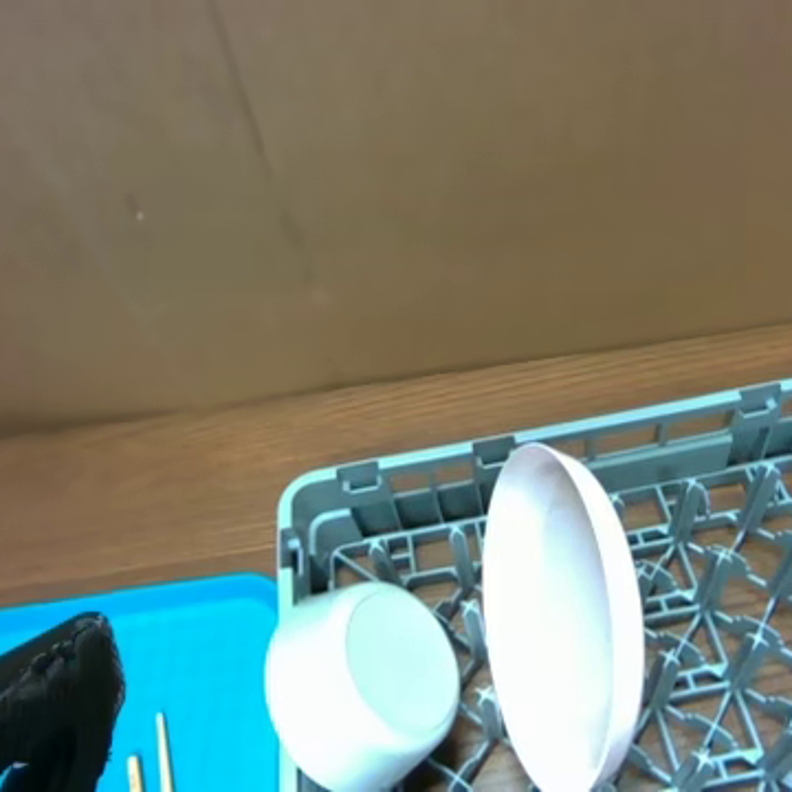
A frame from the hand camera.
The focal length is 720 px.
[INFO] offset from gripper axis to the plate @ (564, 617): right: 60mm, down: 217mm
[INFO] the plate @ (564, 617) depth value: 411mm
